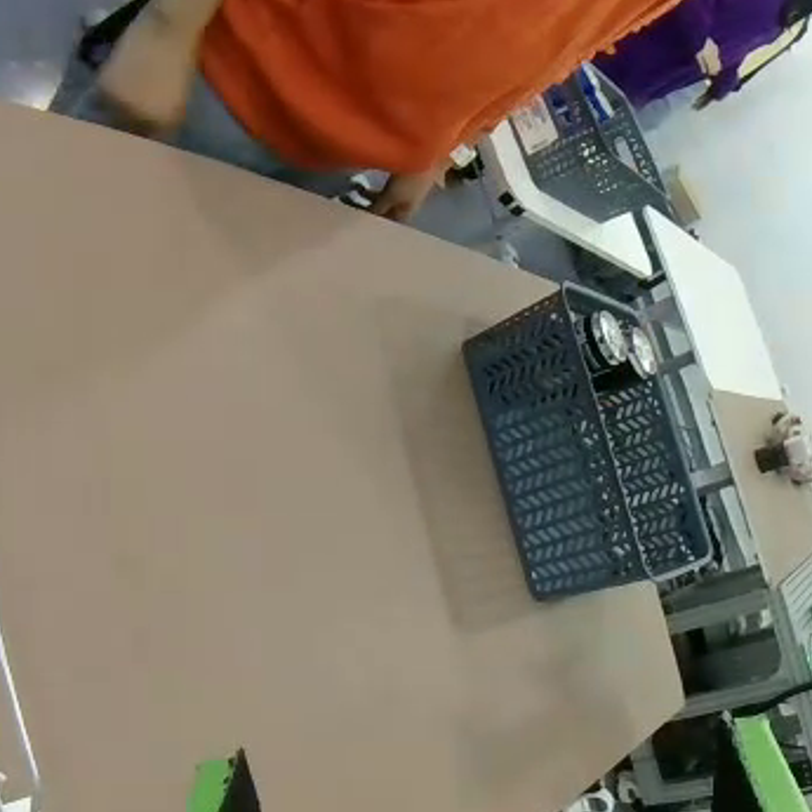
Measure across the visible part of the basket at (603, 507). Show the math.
True span ≈ 27.6 cm
Edge pixels: (543, 299), (624, 581)
Apparent span = √((624 - 543)² + (581 - 299)²) = 293 px
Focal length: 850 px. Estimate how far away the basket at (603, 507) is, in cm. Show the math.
Depth = focal length × true span / apparent span = 850 × 27.6 / 293 = 80.1 cm
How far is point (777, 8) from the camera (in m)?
2.325
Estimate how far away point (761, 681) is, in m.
2.635
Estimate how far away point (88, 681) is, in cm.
41.7
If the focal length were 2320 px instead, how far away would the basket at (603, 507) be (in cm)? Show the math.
Depth = focal length × true span / apparent span = 2320 × 27.6 / 293 = 218.5 cm
